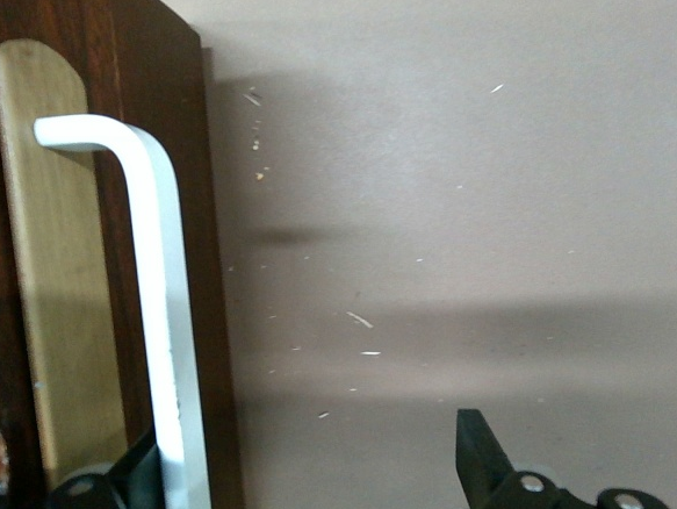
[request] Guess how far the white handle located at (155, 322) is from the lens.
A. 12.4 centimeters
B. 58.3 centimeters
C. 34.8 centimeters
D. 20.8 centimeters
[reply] A
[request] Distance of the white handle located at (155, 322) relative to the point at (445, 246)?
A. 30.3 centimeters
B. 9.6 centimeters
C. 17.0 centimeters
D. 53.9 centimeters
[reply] C
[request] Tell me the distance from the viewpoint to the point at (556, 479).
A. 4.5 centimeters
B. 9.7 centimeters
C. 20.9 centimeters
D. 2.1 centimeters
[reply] B
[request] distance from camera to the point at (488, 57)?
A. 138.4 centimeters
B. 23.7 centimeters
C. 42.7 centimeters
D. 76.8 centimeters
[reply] B
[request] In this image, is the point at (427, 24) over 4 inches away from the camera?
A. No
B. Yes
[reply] B
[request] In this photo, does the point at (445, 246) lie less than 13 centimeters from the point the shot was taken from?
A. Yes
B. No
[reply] B
